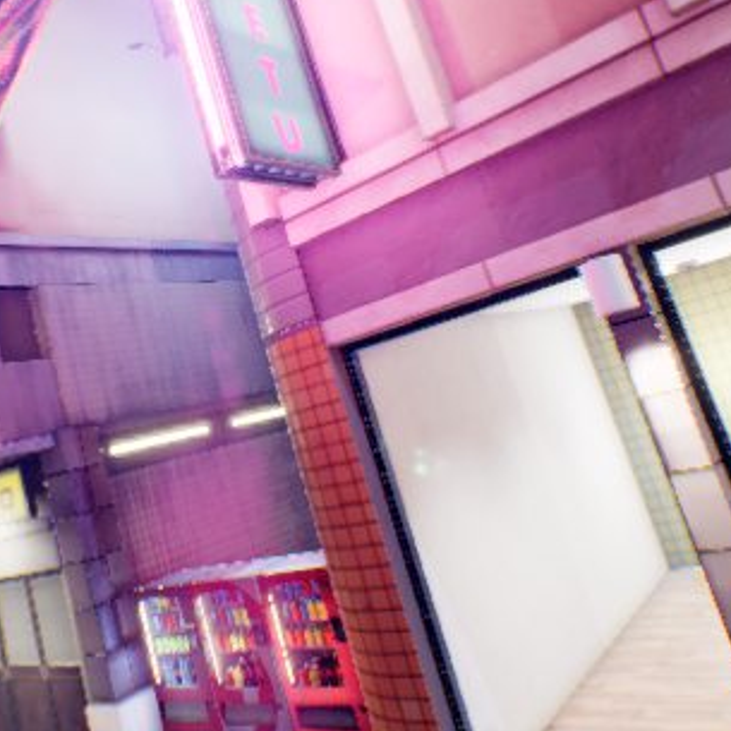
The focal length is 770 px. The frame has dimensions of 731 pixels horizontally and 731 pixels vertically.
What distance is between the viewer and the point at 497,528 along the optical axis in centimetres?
959

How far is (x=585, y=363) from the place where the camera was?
553 inches

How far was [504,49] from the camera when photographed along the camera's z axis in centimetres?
647

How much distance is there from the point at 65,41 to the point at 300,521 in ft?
31.0

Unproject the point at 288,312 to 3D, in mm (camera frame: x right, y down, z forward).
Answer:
(-813, -561, 7828)

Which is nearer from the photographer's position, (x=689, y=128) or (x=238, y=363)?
(x=689, y=128)

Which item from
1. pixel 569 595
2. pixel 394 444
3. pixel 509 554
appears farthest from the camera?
pixel 569 595

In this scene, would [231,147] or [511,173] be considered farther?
[511,173]

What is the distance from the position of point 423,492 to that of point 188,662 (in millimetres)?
4246

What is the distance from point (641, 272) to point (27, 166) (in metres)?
8.74

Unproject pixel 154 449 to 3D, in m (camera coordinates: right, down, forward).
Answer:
(-3.26, 1.26, 11.56)

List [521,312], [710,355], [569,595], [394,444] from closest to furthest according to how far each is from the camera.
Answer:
[394,444], [569,595], [521,312], [710,355]

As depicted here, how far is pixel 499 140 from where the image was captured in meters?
6.49

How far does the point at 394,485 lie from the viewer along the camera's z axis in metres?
8.03

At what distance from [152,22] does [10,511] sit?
9.76m

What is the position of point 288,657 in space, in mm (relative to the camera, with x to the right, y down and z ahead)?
(-964, 3306, 9281)

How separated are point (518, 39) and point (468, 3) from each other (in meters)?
0.58

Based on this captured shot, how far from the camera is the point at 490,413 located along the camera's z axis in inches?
408

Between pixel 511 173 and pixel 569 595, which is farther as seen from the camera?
pixel 569 595

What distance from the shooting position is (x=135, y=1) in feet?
46.0

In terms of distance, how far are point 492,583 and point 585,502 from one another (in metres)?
3.46

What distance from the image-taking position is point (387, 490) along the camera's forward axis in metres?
7.79

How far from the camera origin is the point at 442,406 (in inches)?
368
